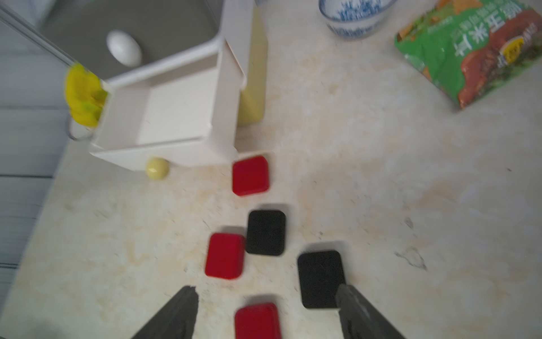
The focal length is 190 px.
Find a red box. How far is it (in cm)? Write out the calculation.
Pixel: (256, 321)
Edges: (234, 322), (279, 320)
Span in pixels = √((279 − 234)² + (322 − 320)²) = 45 px
Actual span ≈ 5.4 cm
Depth = focal length × actual span ÷ span in pixels = 190 × 5.4 ÷ 45 = 22.8 cm
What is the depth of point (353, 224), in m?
0.240
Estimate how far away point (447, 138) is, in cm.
23.3
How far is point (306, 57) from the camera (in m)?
0.340
